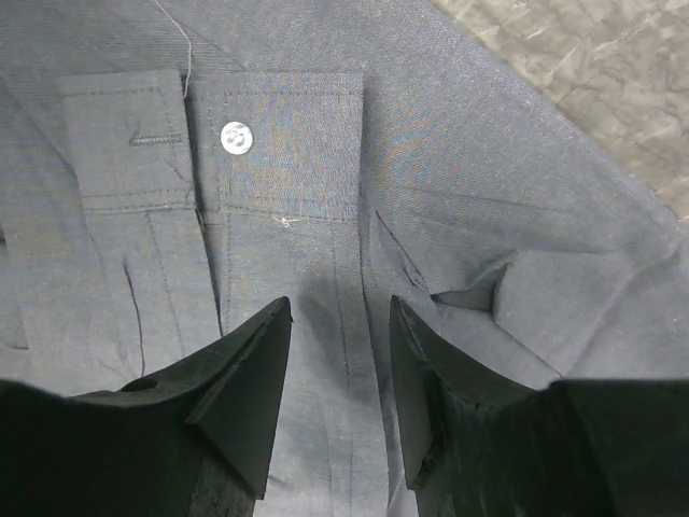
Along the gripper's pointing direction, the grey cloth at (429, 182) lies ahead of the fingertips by 4.7 centimetres.
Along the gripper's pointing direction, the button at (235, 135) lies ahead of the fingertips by 5.3 centimetres.
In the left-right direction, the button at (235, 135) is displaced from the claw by 3.9 centimetres to the left.
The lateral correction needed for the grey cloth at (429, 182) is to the right.
